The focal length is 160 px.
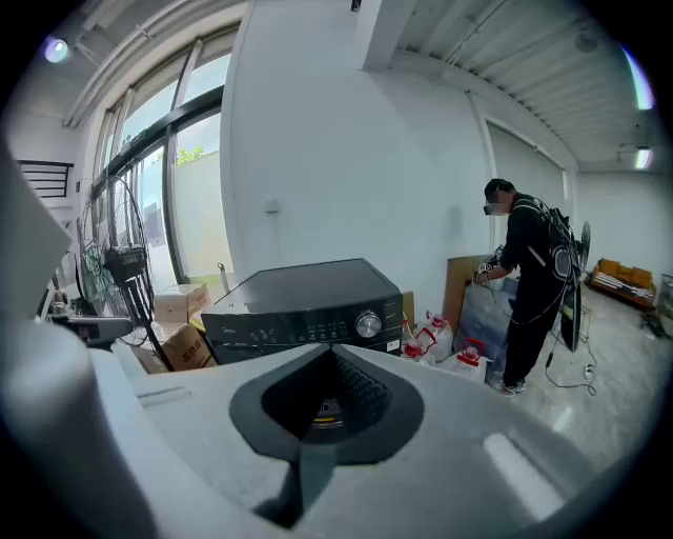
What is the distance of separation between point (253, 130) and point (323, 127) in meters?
0.511

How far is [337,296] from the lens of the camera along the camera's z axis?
42.1cm

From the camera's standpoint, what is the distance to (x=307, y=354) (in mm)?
90

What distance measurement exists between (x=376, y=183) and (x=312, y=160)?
1.535ft

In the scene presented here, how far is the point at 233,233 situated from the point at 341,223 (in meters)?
0.780

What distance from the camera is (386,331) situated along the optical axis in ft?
1.308

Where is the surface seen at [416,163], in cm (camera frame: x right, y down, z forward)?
(62.5, -77.0, 98.4)

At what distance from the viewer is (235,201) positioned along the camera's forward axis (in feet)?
3.273

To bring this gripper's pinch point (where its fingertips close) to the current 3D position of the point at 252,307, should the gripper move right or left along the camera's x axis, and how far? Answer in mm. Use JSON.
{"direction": "left", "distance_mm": 213}

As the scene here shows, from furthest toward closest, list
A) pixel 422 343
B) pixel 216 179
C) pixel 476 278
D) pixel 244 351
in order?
pixel 216 179 → pixel 476 278 → pixel 422 343 → pixel 244 351

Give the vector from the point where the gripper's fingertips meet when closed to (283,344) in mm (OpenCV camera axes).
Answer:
(-125, 153, 280)

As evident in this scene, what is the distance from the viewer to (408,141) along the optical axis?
0.941 m

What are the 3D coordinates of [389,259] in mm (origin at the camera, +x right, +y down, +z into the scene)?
(420, -56, 1146)

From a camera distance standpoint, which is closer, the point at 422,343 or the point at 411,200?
the point at 422,343

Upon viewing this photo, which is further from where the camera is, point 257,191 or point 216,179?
point 216,179

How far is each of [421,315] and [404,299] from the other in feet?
0.948

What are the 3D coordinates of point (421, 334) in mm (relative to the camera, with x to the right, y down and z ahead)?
(428, 328, 684)

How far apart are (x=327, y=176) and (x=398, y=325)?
993 millimetres

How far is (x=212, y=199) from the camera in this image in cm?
123.3

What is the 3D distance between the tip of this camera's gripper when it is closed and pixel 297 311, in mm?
281

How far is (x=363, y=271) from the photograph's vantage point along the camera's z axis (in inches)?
24.29

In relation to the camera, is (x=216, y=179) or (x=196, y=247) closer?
(x=216, y=179)

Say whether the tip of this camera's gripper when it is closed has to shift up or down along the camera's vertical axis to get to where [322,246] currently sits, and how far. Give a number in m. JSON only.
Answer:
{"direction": "up", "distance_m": 0.193}

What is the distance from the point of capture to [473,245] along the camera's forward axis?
116.3cm

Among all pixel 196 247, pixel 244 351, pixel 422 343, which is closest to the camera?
pixel 244 351

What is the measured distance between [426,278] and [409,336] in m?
0.703

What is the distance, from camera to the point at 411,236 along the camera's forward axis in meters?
1.113
